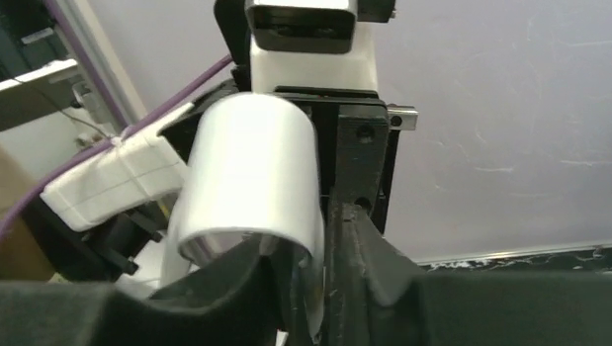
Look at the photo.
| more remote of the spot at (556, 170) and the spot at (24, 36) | spot at (24, 36) |
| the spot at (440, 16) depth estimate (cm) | 55.4 |
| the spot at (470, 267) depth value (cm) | 71.5 |
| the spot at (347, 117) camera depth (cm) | 17.6 |
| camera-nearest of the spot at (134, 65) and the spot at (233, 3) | spot at (233, 3) |
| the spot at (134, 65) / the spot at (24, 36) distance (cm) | 25.3 |
